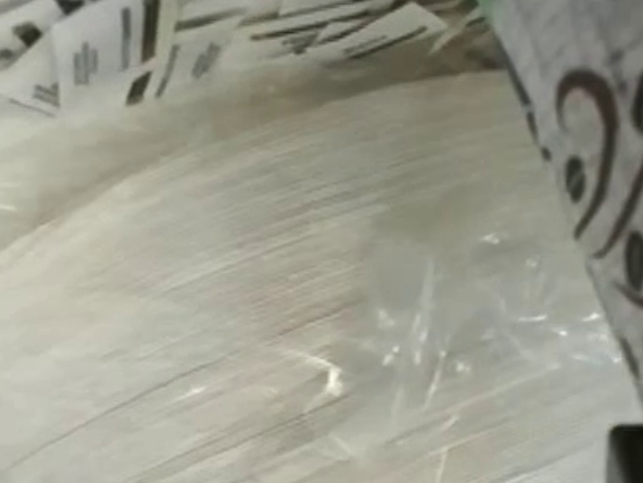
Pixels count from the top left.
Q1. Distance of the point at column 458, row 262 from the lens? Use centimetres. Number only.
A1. 27.1

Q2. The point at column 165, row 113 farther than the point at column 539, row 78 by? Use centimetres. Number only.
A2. 12.5

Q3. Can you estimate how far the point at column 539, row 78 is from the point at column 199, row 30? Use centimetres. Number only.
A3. 11.2

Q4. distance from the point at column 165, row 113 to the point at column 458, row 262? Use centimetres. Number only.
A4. 7.5

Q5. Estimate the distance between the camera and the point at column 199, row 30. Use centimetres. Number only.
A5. 24.7

